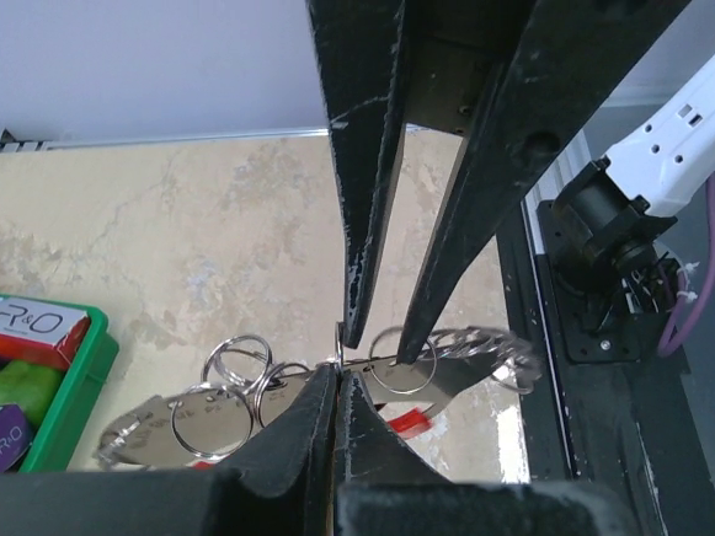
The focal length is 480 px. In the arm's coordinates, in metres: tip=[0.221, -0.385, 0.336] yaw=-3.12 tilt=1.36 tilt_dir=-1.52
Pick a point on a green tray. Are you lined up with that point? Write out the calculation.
Green tray: at (60, 429)
Where the gripper would land if lowered straight down: (390, 502)
Offset right in the image ≈ -0.304 m
Offset up in the image ≈ 0.061 m
Image right, in the arm's axes = (cos(yaw), sin(yaw)) = (cos(-3.12), sin(-3.12)) = (-1.000, -0.022)
Image up, in the arm's axes = (-sin(yaw), cos(yaw)) = (0.022, -1.000)
Move = offset right · image right + offset up · image up = -0.304 · (-1.000, -0.022) + 0.061 · (0.022, -1.000) = (0.305, -0.054) m
New position = tip + move = (0.221, -0.385) + (0.305, -0.054) = (0.526, -0.439) m
Distance to move = √(0.305² + (-0.054)²) = 0.310 m
Lined up (within 0.02 m)? 0.310 ≥ 0.02, so no
